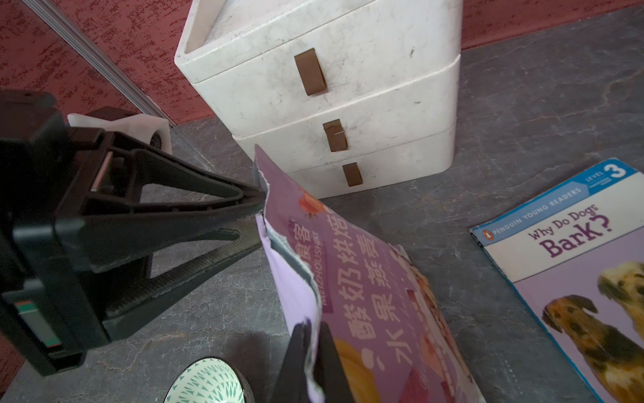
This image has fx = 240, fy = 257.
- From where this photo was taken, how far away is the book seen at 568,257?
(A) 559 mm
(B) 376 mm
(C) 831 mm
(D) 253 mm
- D
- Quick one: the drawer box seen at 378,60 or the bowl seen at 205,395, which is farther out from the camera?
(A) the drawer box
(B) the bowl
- B
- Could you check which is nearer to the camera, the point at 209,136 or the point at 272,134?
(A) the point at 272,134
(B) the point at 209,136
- A
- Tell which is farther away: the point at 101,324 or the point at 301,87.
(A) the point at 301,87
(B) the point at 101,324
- A
